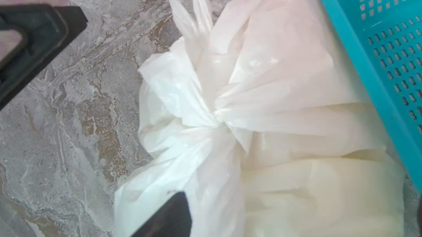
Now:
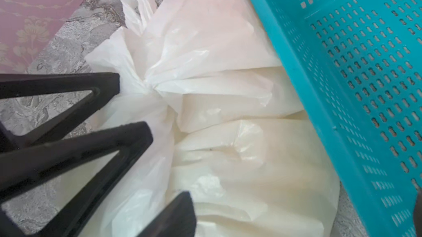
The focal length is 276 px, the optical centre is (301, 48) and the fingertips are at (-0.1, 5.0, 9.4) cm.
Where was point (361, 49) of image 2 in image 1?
out of view
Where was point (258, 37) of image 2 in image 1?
[336, 71]
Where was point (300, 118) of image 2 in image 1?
[372, 159]
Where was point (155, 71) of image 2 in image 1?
[227, 101]
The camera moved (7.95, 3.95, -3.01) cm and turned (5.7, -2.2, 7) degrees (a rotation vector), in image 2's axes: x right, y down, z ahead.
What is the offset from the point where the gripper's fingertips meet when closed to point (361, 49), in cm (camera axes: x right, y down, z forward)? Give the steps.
Same point in image 1: out of view, so can't triangulate
Depth by eye ~ 31.8 cm
Right of the camera = (x - centre x) * depth / focal length = (361 - 301) * 31.8 / 276 = 6.9 cm
Down from the camera = (y - centre y) * depth / focal length = (49 - 48) * 31.8 / 276 = 0.1 cm
From the fingertips = (right, down, depth) - fingertips = (6.9, 0.1, 31.8) - (-0.1, 5.0, 9.4) = (7.0, -4.9, 22.4) cm
Would the fingertips close on that exact spot? no
